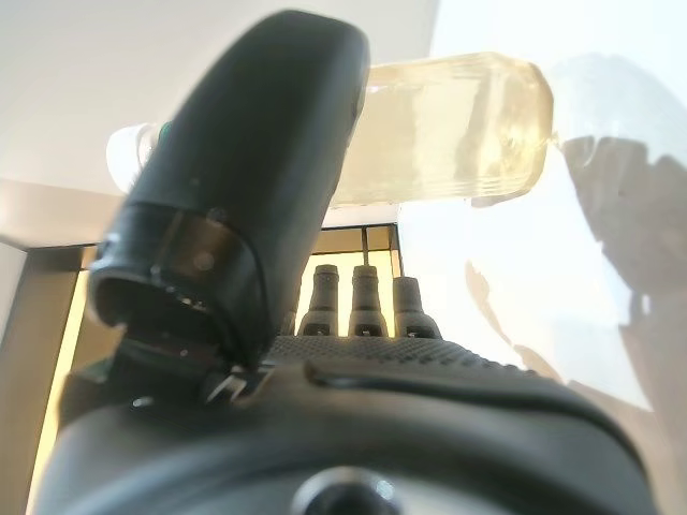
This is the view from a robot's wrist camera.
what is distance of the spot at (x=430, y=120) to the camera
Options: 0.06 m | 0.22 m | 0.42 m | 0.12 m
0.12 m
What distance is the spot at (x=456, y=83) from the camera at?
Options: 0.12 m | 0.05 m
0.12 m
